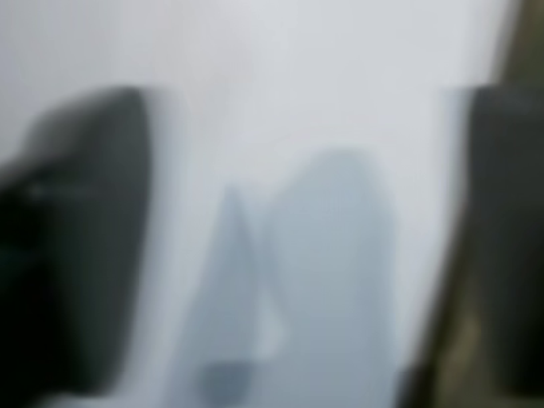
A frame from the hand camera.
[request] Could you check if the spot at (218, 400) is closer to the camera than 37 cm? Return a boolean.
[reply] true
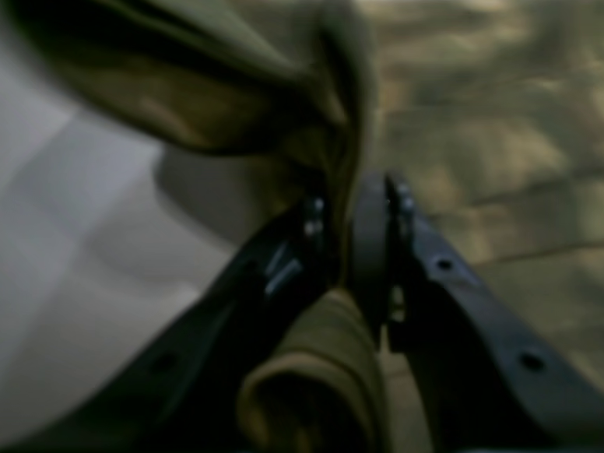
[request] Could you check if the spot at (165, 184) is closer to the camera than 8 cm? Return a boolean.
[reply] false
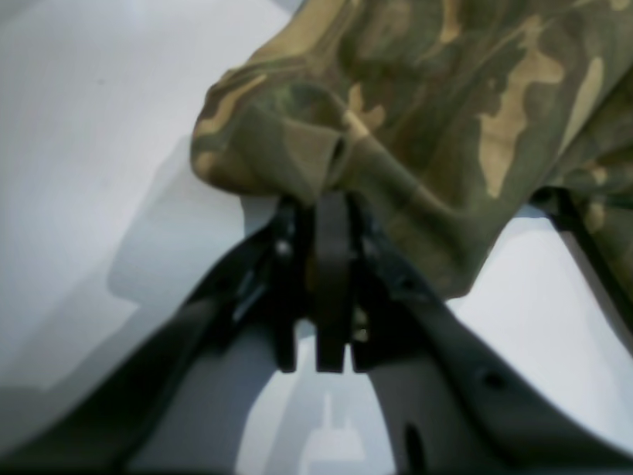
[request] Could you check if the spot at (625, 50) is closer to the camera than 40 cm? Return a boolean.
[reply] true
